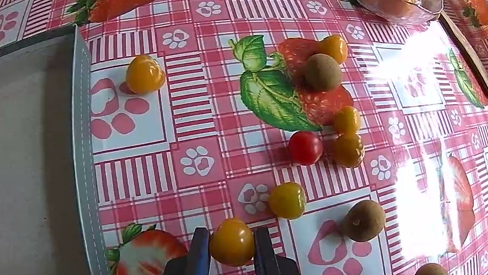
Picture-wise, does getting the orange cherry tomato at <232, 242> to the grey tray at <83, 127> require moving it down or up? up
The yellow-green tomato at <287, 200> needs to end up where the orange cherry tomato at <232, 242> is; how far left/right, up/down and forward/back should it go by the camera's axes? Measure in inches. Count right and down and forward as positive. [-1.2, 0.5, -1.5]
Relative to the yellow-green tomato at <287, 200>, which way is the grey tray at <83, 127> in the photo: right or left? left
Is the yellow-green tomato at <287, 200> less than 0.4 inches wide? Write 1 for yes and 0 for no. 0
